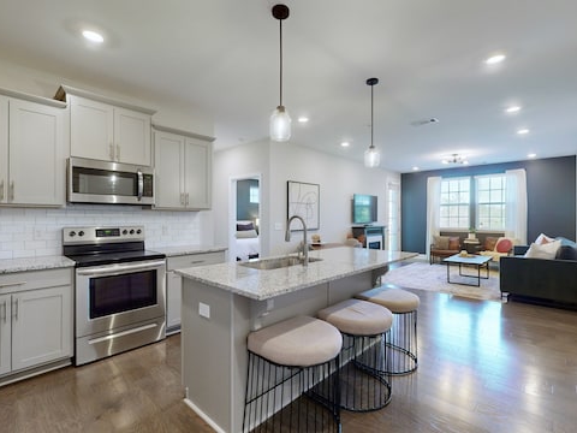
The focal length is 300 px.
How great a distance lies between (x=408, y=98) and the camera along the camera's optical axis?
11.5 ft

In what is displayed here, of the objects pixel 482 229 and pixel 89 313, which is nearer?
pixel 89 313

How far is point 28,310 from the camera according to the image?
239 centimetres

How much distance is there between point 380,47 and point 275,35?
2.87ft

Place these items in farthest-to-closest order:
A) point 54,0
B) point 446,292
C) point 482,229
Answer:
point 482,229 → point 446,292 → point 54,0

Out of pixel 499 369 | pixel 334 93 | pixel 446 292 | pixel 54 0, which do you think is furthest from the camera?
pixel 446 292

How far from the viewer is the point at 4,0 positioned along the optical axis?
1980mm

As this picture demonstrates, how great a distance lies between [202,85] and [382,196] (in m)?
6.34

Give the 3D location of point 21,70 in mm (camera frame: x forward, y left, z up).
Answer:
(2824, 2461, 1347)

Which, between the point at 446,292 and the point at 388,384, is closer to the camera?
the point at 388,384

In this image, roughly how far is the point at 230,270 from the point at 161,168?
200cm

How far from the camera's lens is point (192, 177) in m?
3.79

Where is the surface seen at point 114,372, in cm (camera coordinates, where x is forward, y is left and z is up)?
(254, 145, -130)

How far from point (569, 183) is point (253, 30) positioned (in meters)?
8.13

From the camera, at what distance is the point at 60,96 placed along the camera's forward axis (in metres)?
2.91

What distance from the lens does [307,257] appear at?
2.32 meters

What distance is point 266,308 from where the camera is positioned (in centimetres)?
184

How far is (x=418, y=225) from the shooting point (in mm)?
8940

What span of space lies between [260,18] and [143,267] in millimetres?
2408

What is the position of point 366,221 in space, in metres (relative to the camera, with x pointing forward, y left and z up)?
(7.44, -1.95, -0.13)

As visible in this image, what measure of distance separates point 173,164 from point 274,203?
2.01 meters

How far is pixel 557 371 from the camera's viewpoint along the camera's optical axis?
246cm

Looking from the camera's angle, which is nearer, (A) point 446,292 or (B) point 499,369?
(B) point 499,369
